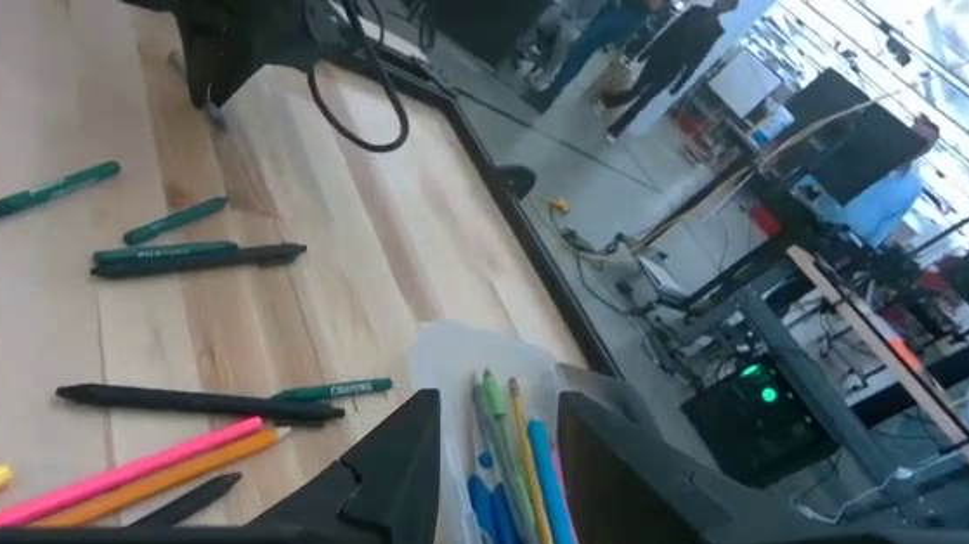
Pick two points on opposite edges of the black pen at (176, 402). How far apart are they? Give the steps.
Real span ≈ 14.0 cm
Endpoints: (56, 392), (339, 417)
Apparent span = √((339 - 56)² + (417 - 392)²) = 284 px
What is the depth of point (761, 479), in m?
2.619
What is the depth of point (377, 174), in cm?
55.3
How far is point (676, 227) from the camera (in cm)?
367.2
